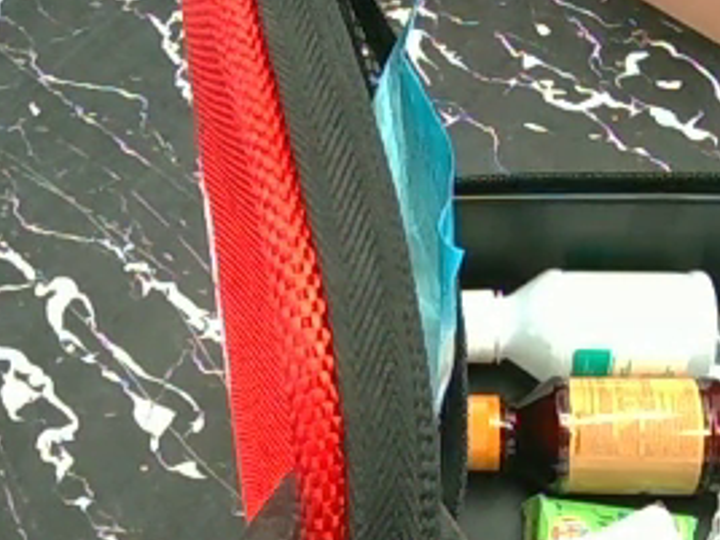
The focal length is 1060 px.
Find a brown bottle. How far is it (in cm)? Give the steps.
Position in the image: (587, 436)
Opposite edges: (600, 380), (600, 492)
Apparent size = 492 - 380 = 112 px
Actual size: about 4.1 cm
Depth = focal length * actual size / apparent size = 1060 * 4.1 / 112 = 38.8 cm
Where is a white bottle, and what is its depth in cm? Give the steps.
Position in the image: (573, 323)
Opposite edges: (589, 272), (589, 374)
Apparent size = 374 - 272 = 102 px
Actual size: about 4.0 cm
Depth = focal length * actual size / apparent size = 1060 * 4.0 / 102 = 41.6 cm
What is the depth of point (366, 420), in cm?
9.6
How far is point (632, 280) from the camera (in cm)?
40.7
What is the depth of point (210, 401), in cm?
44.8
